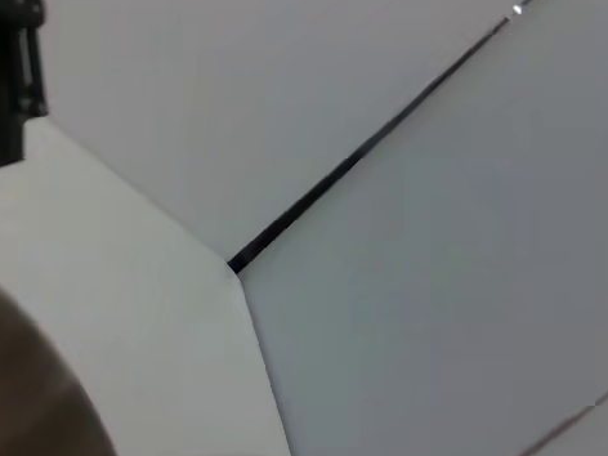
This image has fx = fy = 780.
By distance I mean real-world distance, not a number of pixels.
The straight-line distance between the spot at pixel (62,276) and the spot at pixel (465,363) is 12 in.
The spot at pixel (465,363) appears at a camera distance of 22 in.
The spot at pixel (312,159) has a depth from the camera of 31 in.
